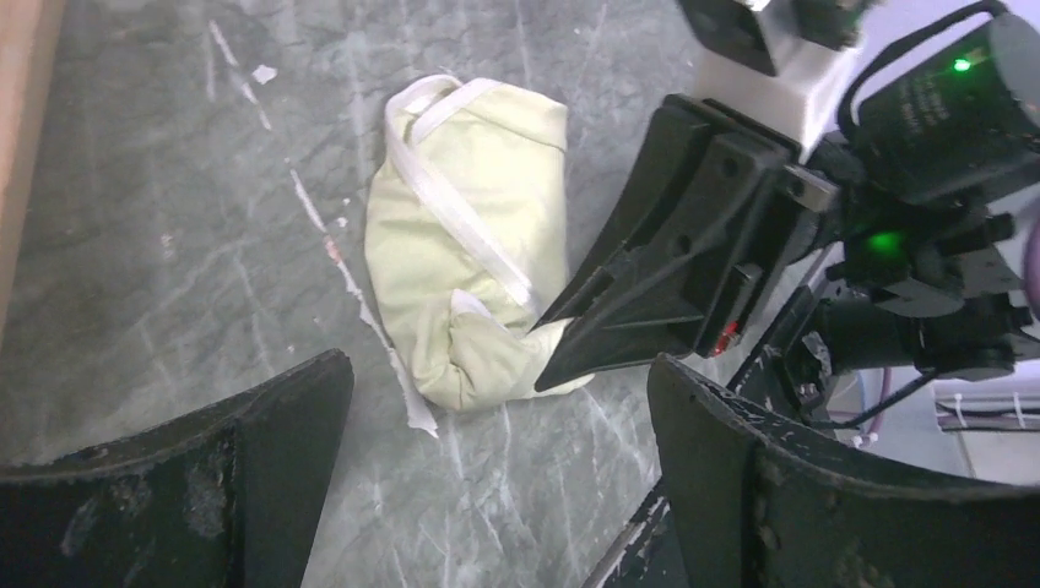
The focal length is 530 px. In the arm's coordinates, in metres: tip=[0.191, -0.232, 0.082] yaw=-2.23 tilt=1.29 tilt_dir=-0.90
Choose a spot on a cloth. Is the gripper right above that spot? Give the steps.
Cloth: at (467, 214)
Spot straight below the gripper: (382, 386)
Offset right in the picture ~ 0.022 m
Offset up in the picture ~ 0.071 m
Picture right, in the arm's axes = (cos(yaw), sin(yaw)) = (cos(-2.23), sin(-2.23)) = (-0.612, -0.790)
Picture up, in the arm's axes = (-sin(yaw), cos(yaw)) = (0.790, -0.612)
Move = offset right * picture right + offset up * picture up = 0.022 * (-0.612, -0.790) + 0.071 * (0.790, -0.612) = (0.043, -0.061) m
Goal = tip + move = (0.191, -0.232) + (0.043, -0.061) = (0.234, -0.293) m
Distance to move = sqrt(0.043**2 + (-0.061)**2) = 0.075 m
Lined up (within 0.02 m)? 0.075 >= 0.02, so no
